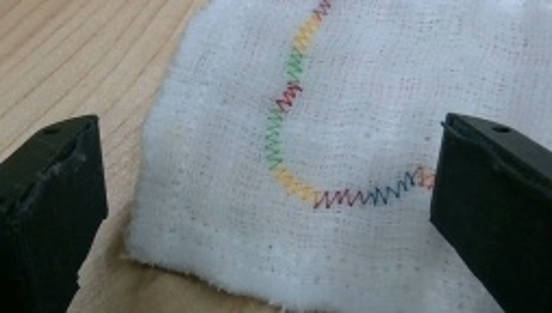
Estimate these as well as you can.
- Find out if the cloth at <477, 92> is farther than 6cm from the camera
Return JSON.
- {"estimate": true}
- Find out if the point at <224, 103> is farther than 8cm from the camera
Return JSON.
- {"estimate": true}
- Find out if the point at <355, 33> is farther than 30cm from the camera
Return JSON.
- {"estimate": false}
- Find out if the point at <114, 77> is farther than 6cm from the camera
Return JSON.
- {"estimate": true}
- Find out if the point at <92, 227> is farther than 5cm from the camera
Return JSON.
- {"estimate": true}
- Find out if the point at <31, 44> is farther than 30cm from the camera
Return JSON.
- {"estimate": false}
